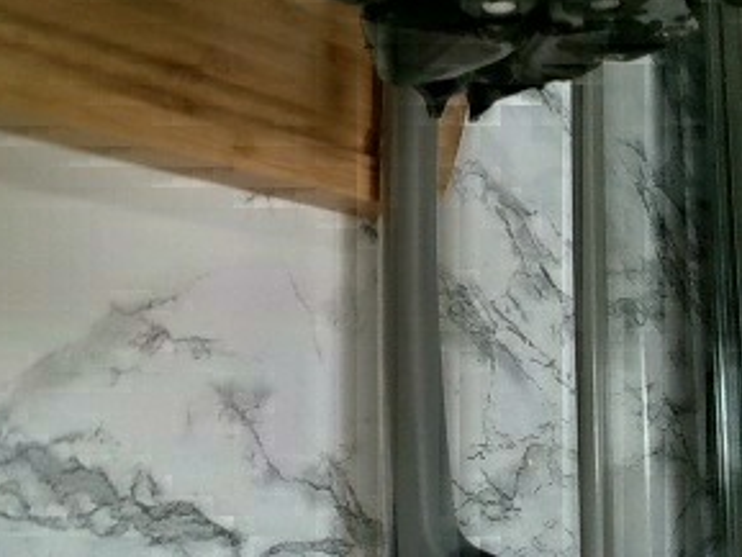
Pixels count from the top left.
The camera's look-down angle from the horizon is 51°.
